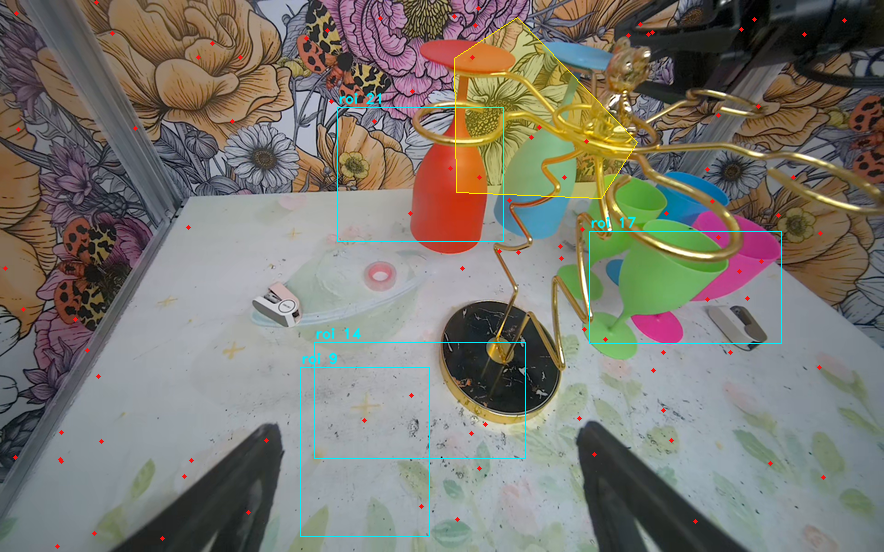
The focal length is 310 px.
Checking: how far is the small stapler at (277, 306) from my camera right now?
41.1 cm.
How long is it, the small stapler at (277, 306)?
6.0 cm.
